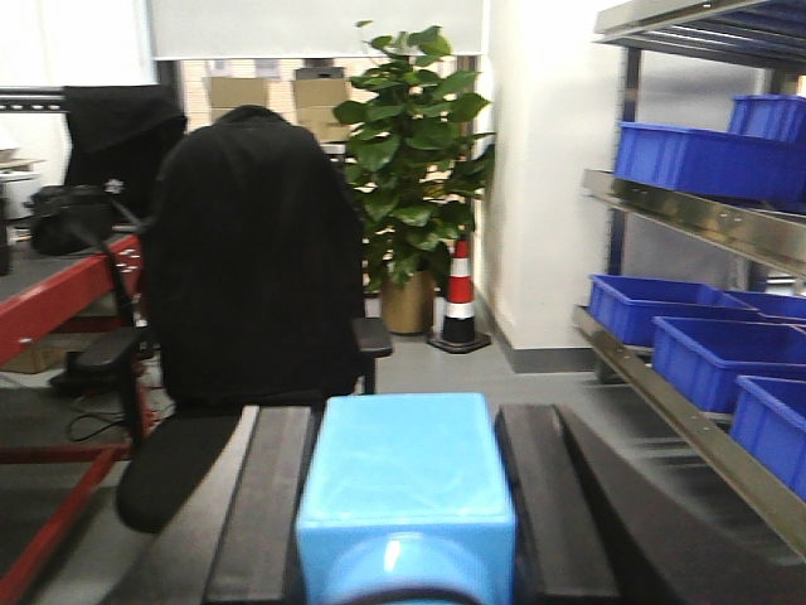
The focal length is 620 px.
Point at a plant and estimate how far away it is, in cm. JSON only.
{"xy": [416, 175], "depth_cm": 282.2}
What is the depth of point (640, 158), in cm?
185.9
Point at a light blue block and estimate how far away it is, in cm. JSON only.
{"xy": [407, 504], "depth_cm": 8.3}
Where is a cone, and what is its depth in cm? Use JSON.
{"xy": [460, 337], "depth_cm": 287.7}
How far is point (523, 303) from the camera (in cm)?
255.3
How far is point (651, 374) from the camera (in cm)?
183.0
